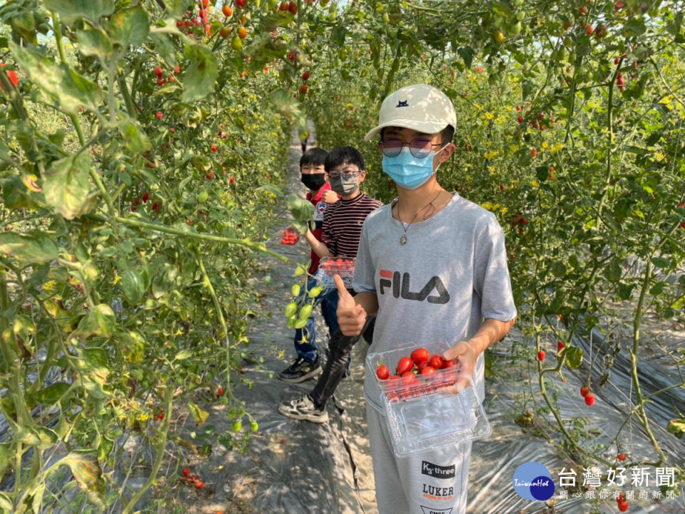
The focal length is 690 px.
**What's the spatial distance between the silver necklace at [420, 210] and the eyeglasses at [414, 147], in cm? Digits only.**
15.3

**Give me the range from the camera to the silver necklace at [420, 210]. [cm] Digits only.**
169.6

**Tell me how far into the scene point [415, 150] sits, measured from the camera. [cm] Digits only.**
166.3

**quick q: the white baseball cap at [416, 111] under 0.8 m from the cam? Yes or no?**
no

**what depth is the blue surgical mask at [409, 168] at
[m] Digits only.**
1.666

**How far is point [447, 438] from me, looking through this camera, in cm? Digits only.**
157.7

